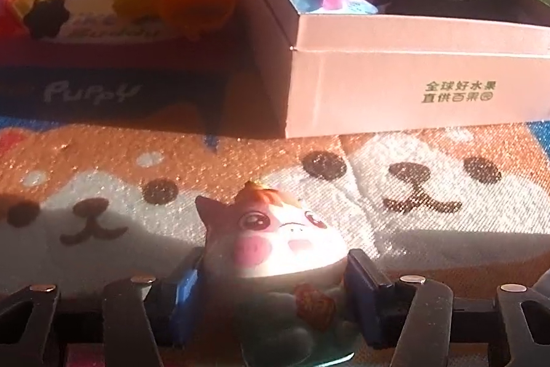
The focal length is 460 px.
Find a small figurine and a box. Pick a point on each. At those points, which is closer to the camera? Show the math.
Small figurine: pixel (272, 251), depth ~ 12.9 cm
Box: pixel (336, 70), depth ~ 22.0 cm
Depths: 12.9 < 22.0
Answer: small figurine
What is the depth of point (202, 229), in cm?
18.9
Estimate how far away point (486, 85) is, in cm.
24.4
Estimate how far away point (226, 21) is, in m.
0.326
